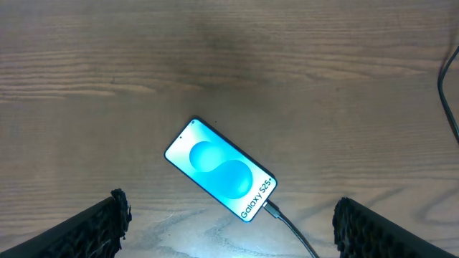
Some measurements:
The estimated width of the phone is 0.077 m.
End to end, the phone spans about 0.156 m.
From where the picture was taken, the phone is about 0.334 m away.
